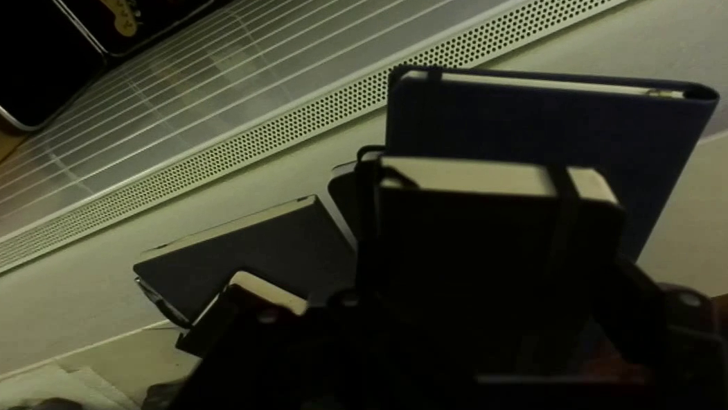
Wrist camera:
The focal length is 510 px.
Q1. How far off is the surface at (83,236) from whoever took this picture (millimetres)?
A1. 616

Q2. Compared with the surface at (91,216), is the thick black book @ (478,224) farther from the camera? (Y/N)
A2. N

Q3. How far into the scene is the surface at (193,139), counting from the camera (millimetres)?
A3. 550

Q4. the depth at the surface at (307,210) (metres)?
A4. 0.306

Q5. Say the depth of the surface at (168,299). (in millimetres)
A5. 365

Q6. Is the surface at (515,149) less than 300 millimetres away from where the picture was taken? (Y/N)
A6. Y

